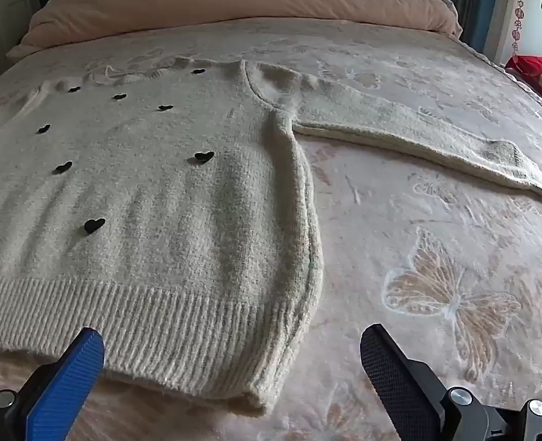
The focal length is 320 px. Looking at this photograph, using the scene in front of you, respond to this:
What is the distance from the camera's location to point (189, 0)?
786 millimetres

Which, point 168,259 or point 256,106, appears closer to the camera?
point 168,259

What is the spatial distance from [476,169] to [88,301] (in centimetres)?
41.6

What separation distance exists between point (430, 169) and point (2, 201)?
1.577 feet

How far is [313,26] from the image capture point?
2.722 ft

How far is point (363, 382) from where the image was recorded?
172 mm

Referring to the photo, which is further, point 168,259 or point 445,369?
point 168,259

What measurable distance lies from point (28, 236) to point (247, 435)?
9.72 inches

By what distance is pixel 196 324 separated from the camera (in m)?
0.186

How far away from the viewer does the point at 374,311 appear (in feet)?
0.671

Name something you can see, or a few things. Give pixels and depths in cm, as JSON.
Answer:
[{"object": "pink butterfly-patterned blanket", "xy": [463, 287], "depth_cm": 22.0}]

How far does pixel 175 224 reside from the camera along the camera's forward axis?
0.245 metres

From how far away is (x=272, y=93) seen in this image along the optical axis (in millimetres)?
428

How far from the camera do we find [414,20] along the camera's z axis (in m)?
1.046

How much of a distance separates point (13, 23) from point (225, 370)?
2.129m

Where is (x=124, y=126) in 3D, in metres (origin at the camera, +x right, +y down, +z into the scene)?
(-0.180, -0.121, 0.354)

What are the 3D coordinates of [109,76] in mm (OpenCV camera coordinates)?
(-290, -277, 493)
